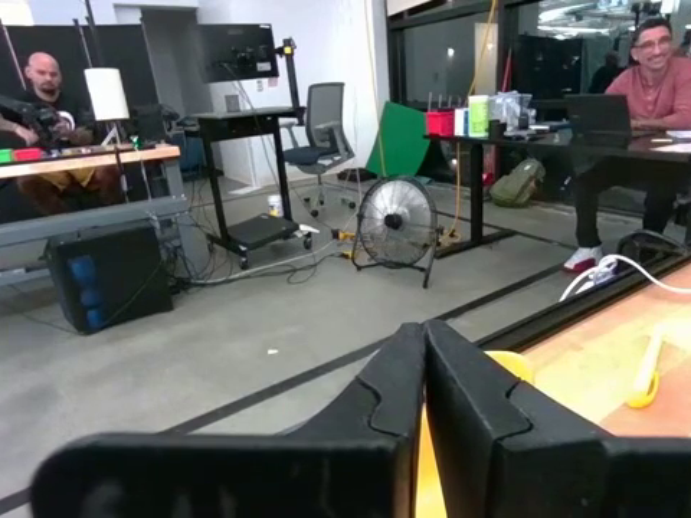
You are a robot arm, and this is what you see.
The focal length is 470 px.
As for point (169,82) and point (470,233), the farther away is point (169,82).
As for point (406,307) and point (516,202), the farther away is point (516,202).
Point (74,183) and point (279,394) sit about 1.50 meters from each other.
